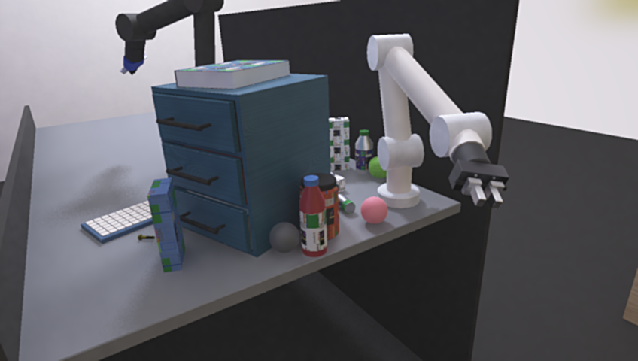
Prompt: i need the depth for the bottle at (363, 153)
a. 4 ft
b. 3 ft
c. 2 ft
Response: a

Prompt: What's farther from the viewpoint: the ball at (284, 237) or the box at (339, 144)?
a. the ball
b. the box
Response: b

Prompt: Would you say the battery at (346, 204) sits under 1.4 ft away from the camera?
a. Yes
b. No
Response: b

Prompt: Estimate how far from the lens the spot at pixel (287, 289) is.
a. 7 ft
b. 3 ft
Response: a

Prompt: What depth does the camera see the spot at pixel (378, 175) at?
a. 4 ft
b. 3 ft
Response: a

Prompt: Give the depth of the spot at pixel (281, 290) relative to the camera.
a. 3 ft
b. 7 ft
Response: b

